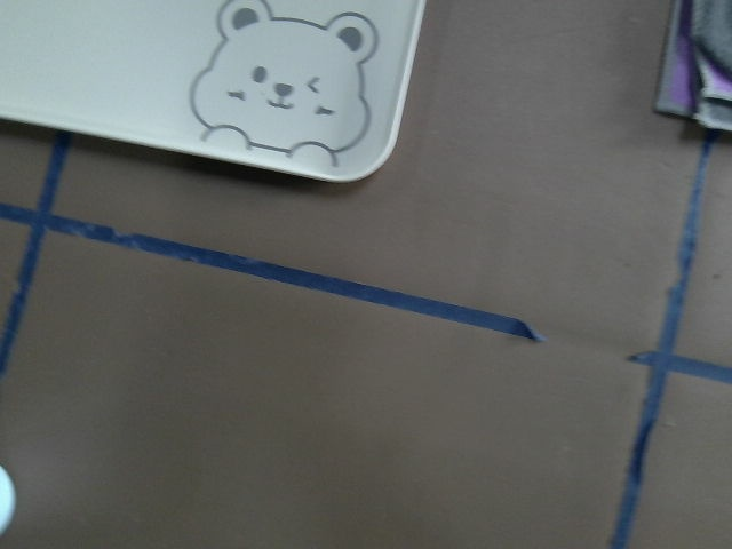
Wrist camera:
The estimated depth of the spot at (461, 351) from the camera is 324 millimetres.
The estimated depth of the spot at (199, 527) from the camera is 321 millimetres.
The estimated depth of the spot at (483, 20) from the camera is 333 millimetres.
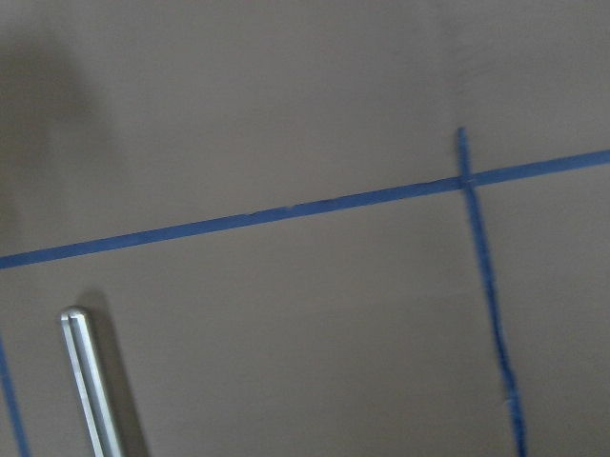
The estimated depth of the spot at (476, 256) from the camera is 327 millimetres.
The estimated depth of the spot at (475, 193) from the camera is 324 millimetres.
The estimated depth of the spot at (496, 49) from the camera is 318 millimetres.
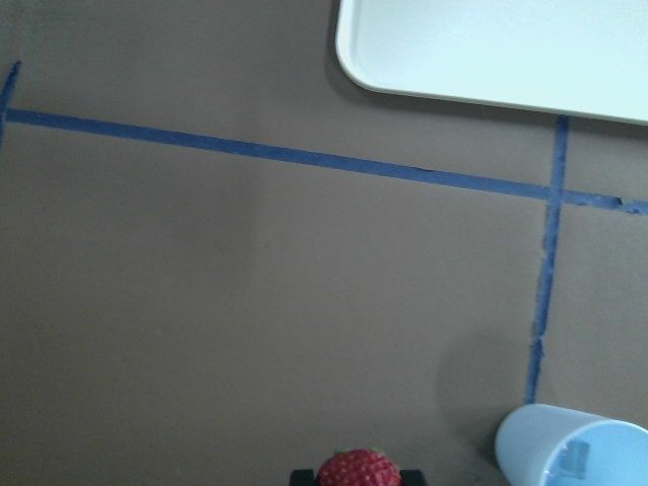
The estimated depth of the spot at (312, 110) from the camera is 338 millimetres.
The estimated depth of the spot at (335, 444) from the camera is 318 millimetres.
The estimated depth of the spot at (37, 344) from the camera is 316 millimetres.
